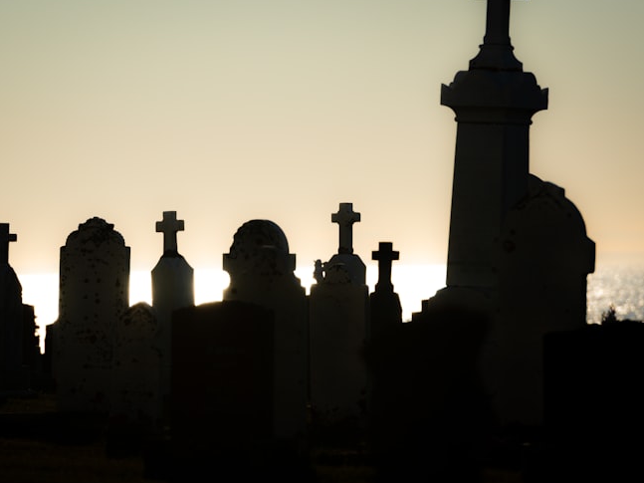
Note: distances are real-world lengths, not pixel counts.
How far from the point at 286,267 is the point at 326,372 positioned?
373 centimetres

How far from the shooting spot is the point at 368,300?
24761 millimetres

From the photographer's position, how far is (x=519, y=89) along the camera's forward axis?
79.8ft

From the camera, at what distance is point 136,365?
68.6ft

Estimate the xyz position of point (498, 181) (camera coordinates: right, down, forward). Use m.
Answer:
(2.37, -0.81, 24.29)

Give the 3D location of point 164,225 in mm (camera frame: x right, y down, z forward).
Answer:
(-2564, -259, 29223)

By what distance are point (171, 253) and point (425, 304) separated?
20.8 ft

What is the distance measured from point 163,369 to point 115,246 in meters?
1.87

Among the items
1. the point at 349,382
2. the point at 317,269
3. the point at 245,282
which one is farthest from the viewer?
the point at 317,269

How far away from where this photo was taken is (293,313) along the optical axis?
762 inches

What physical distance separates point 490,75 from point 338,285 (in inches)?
141

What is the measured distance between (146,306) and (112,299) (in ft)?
5.92

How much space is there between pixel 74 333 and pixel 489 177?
5.96m

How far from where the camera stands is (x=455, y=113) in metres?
24.5

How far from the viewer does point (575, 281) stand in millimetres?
18853

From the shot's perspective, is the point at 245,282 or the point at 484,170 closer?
the point at 245,282

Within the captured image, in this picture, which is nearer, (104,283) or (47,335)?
(104,283)

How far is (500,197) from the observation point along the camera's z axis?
79.5 ft

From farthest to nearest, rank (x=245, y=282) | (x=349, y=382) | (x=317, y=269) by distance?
(x=317, y=269) → (x=349, y=382) → (x=245, y=282)

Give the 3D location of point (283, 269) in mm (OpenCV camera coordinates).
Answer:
(-419, 301, 19412)

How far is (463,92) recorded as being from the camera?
2426 cm

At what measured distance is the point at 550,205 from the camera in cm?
1913
